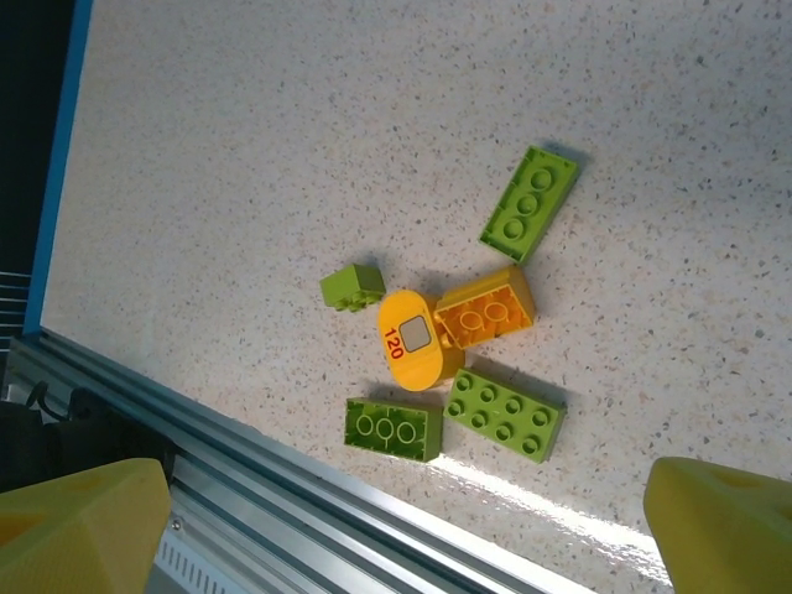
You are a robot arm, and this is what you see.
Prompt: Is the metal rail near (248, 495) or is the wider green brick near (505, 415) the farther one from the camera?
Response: the metal rail

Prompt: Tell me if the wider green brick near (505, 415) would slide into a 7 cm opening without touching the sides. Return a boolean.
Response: true

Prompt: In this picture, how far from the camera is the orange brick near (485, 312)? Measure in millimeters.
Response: approx. 277 mm

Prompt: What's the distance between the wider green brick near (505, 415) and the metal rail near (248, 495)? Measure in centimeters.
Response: approx. 25.3 cm

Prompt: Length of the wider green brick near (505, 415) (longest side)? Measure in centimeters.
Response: approx. 6.4 cm

